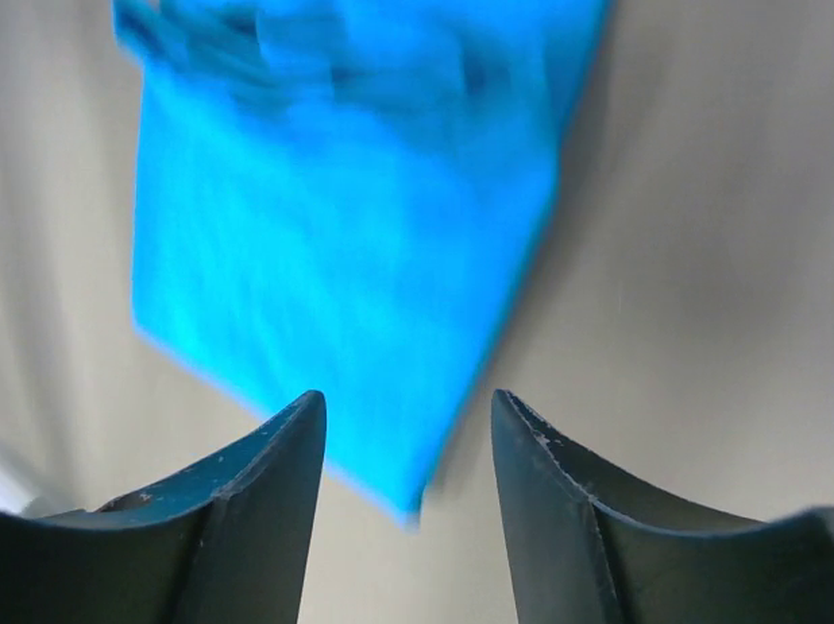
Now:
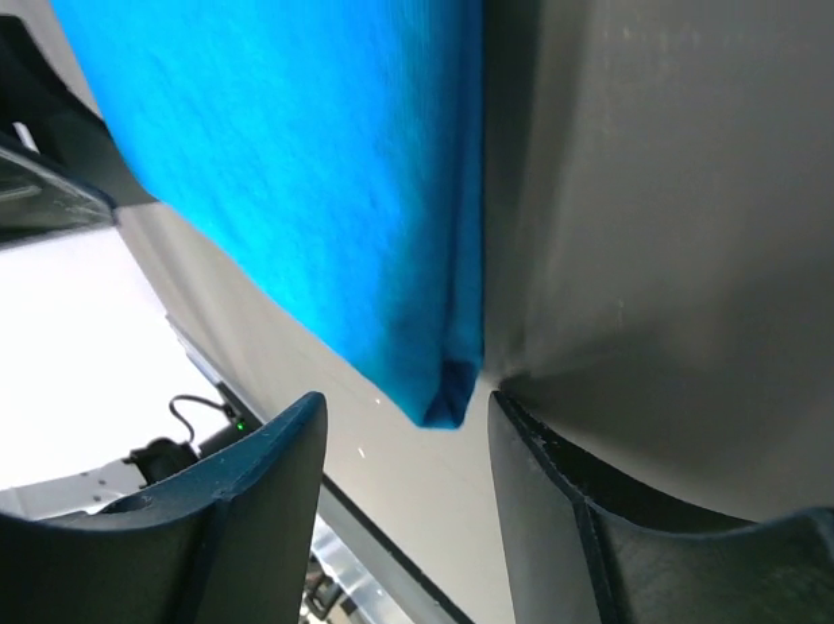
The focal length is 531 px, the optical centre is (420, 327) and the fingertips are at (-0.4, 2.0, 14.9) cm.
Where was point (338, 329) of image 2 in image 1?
[349, 446]
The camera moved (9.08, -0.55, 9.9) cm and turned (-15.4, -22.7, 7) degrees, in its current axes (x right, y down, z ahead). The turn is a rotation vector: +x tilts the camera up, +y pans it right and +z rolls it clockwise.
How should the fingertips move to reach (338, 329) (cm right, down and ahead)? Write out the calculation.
In image 1: (349, 446)
Lens distortion: small
Without the rotation = (349, 446) rotated by (15.4, 22.7, -7) degrees = (570, 296)
Parallax in x = 570 − 338 = 232 px
Pixels from centre = 570 − 420 = 150 px
Depth = (focal length × move right − pixels from centre × move ahead) / parallax = (531 × 9.08 − 150 × 9.9) / 232 = (4821.48 − 1485) / 232 = 3336.48 / 232 = 14.4 cm
Right of the camera = (x − centre x) × depth / focal length = (338 − 420) × 14.4 / 531 = -2.2 cm
Down from the camera = (y − centre y) × depth / focal length = (329 − 327) × 14.4 / 531 = 0.1 cm
Offset = (right, down, depth) − fingertips = (-2.2, 0.1, 14.4) − (-0.4, 2.0, 14.9) = (-1.8, -1.9, -0.5) cm
Between the fingers? maybe
